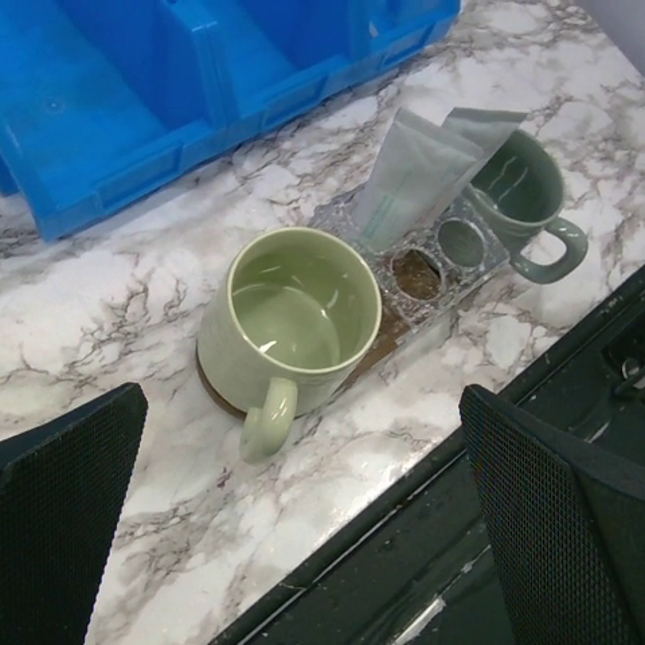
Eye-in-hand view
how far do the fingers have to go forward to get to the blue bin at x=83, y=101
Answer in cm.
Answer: 33.3 centimetres
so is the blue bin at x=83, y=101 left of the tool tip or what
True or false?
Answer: True
